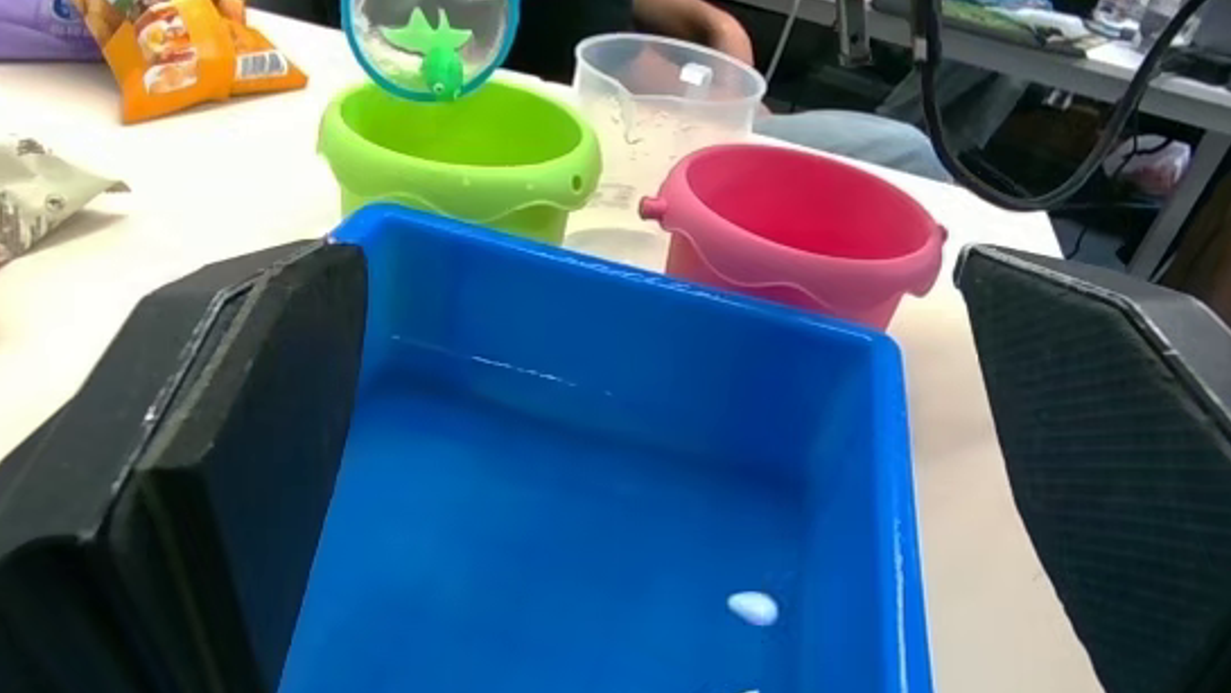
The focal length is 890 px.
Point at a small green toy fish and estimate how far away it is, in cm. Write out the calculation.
Location: (439, 46)
Opposite edges: (412, 16), (463, 76)
Size in the image = sqrt((463 - 412)^2 + (76 - 16)^2) = 79 px
Physical size ≈ 3.2 cm
Distance = focal length * physical size / size in the image = 890 * 3.2 / 79 = 36.1 cm
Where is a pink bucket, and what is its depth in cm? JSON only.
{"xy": [814, 222], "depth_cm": 39.2}
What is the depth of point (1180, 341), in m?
0.067
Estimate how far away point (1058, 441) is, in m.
0.079
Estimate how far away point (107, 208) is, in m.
0.437
